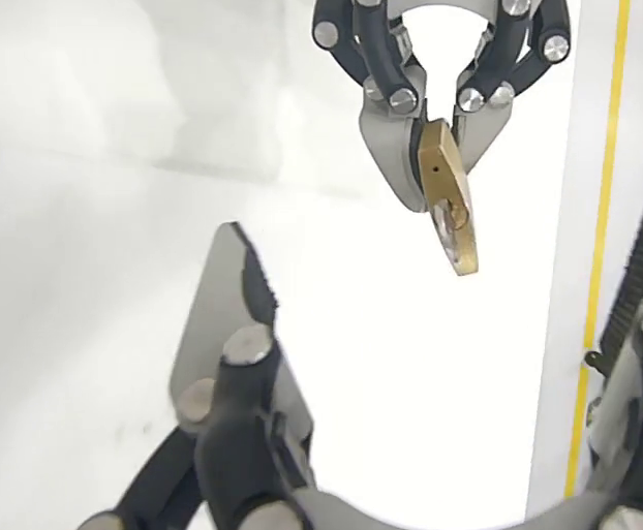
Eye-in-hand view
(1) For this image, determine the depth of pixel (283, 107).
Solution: Approximately 11.6 in.
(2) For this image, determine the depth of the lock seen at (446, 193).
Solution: Approximately 6.1 in.
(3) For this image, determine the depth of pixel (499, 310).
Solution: Approximately 17.9 in.
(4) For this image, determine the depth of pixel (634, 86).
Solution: Approximately 70.5 in.
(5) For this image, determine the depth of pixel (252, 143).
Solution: Approximately 11.4 in.
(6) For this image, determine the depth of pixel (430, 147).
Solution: Approximately 5.8 in.
